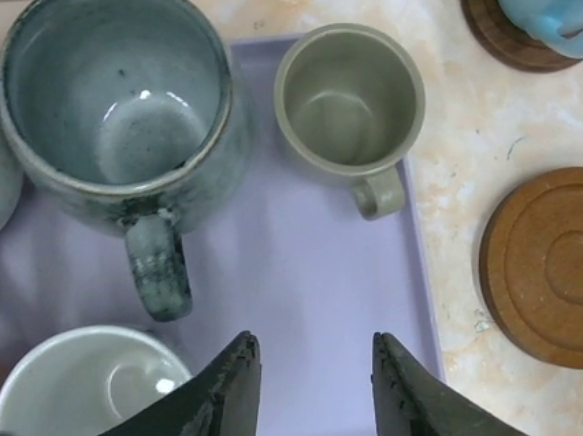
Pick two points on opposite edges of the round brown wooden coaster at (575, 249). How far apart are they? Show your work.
True size ≈ 10.8 cm
Edge pixels: (576, 168), (576, 368)
Apparent size = 368 - 168 = 200 px
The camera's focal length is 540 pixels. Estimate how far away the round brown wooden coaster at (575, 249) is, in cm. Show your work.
Distance from the camera = focal length * true size / apparent size = 540 * 10.8 / 200 = 29.2 cm
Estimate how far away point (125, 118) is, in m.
0.27
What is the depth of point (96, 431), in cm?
24.5
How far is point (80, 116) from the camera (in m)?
0.24
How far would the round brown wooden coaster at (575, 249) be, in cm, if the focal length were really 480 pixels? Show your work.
Distance from the camera = focal length * true size / apparent size = 480 * 10.8 / 200 = 25.9 cm
